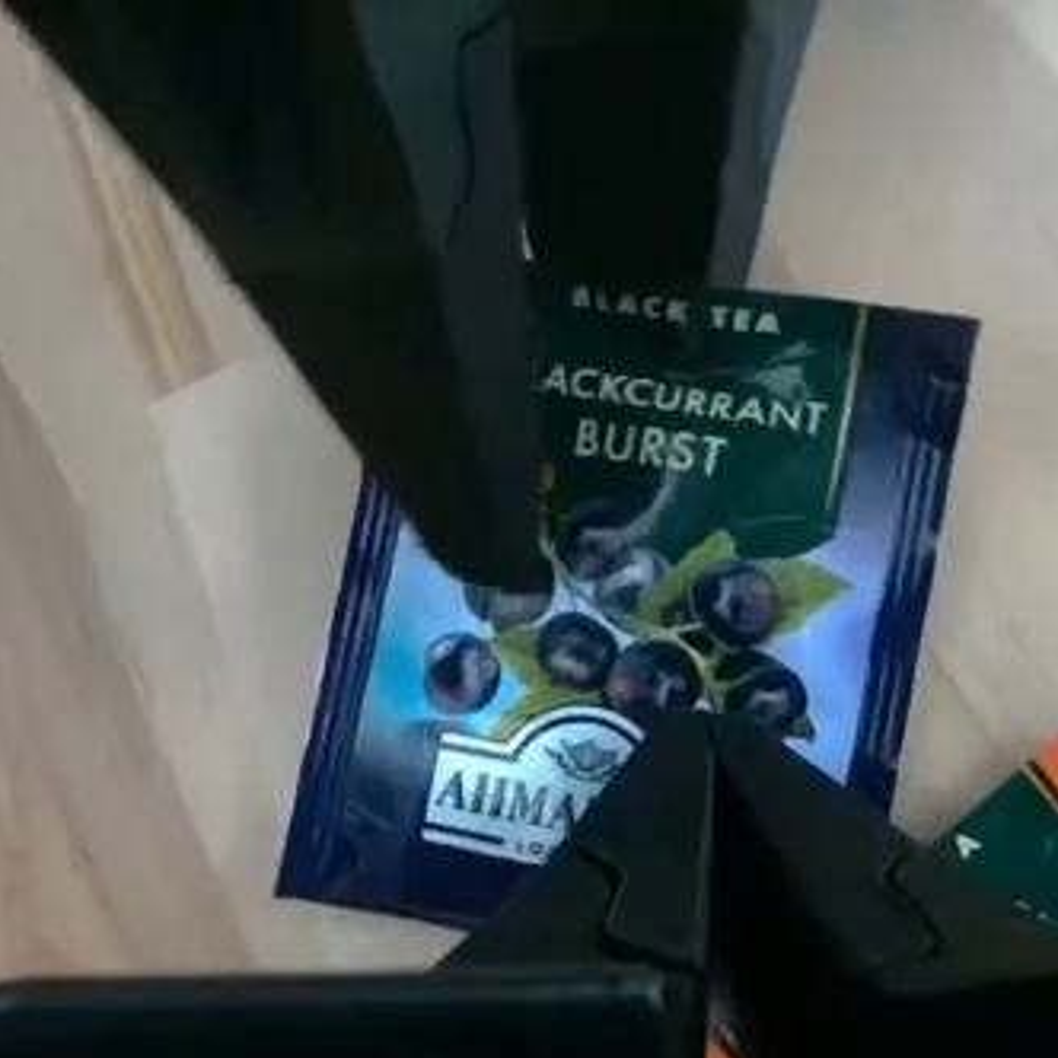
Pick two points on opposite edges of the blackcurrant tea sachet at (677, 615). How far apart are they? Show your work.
Real size ≈ 6.9 cm
Endpoints: (347, 556), (915, 659)
Size in the image = √((915 − 347)² + (659 − 556)²) = 577 px
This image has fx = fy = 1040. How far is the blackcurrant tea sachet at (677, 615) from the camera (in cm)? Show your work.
Distance from the camera = focal length × real size / size in the image = 1040 × 6.9 / 577 = 12.4 cm
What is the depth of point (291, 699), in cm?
12.7
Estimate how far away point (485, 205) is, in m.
0.09
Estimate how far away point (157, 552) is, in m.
0.14
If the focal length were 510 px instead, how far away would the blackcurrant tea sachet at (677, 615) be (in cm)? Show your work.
Distance from the camera = focal length × real size / size in the image = 510 × 6.9 / 577 = 6.1 cm
